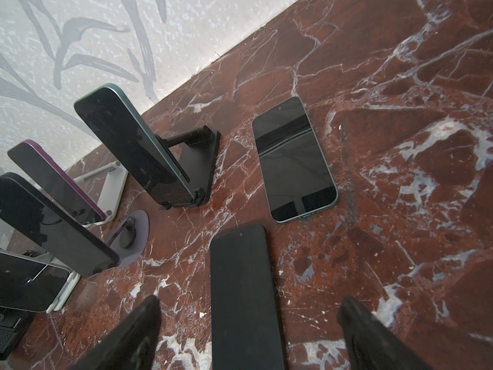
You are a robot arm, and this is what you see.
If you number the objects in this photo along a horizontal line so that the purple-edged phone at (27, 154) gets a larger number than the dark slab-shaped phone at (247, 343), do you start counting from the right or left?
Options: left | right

right

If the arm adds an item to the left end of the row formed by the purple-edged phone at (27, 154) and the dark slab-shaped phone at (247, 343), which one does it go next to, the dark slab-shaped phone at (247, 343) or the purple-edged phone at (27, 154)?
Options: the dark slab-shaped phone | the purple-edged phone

the purple-edged phone

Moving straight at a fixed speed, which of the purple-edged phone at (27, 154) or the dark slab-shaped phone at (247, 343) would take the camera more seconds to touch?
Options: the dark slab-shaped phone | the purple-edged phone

the purple-edged phone

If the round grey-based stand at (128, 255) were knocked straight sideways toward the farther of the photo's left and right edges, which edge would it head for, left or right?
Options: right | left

right

